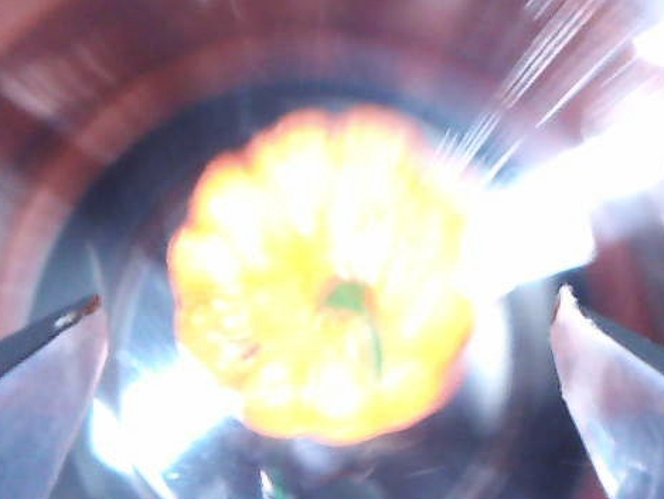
<question>The orange pumpkin at (322, 277): still ahead of the fingertips after they advance 0.027 m in the direction they face? Yes or no?</question>
<answer>No.</answer>
